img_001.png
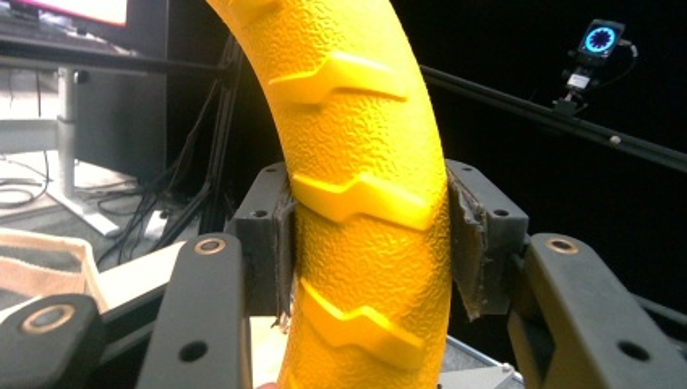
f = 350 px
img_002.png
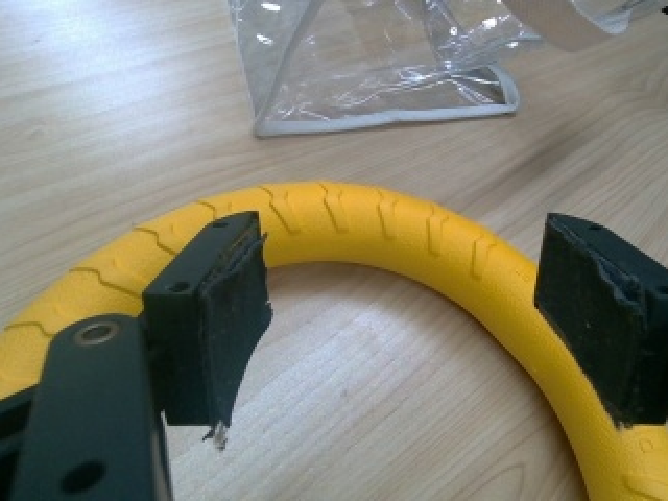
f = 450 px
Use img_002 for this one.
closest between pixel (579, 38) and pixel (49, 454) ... pixel (49, 454)
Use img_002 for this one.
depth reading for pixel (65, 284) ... 184 millimetres
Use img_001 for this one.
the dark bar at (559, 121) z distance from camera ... 909 millimetres
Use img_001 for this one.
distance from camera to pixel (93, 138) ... 1806 millimetres
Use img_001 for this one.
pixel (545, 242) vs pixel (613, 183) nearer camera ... pixel (545, 242)
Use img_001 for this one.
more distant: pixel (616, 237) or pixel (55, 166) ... pixel (55, 166)
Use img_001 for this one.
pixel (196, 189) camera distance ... 1696 millimetres
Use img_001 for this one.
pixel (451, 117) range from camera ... 1055 millimetres
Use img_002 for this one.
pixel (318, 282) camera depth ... 239 millimetres
